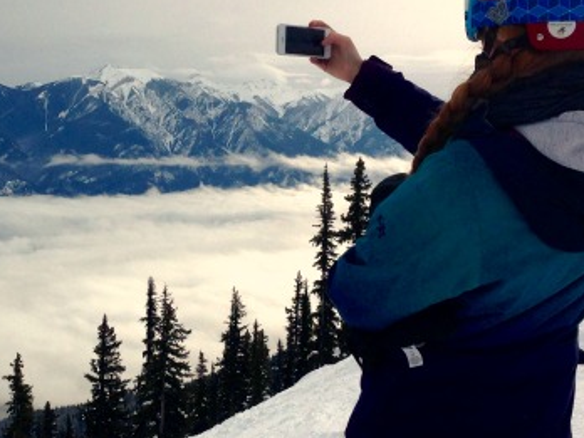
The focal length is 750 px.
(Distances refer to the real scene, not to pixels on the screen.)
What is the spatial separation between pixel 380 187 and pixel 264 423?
9.43 meters

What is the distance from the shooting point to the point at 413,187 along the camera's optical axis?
2.12 metres

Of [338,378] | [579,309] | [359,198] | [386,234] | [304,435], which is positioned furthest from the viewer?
[359,198]

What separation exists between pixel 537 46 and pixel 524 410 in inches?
43.3

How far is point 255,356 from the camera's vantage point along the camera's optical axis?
52949 millimetres

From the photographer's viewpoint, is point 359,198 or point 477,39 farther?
point 359,198

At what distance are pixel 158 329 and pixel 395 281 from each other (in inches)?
1855

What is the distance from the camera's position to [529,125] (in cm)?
214

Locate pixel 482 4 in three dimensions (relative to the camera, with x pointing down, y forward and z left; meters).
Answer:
(-0.67, 2.39, -0.58)

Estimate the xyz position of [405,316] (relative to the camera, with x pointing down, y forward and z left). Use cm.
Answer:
(27, 217, -31)

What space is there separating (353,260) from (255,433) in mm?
8587

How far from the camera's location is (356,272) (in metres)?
2.18

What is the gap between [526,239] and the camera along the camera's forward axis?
2.15 metres

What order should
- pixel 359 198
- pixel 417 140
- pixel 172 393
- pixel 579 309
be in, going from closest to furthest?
pixel 579 309 → pixel 417 140 → pixel 359 198 → pixel 172 393

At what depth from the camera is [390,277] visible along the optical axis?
2124mm

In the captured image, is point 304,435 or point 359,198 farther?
point 359,198

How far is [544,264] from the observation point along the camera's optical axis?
2222mm

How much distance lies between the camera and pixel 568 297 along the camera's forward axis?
7.88 ft

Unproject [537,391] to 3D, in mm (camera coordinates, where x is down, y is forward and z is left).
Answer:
(529, 2455, -741)

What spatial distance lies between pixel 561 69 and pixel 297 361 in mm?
52945

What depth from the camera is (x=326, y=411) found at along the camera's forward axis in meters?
9.61

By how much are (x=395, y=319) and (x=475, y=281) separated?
244 mm

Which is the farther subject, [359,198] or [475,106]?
[359,198]
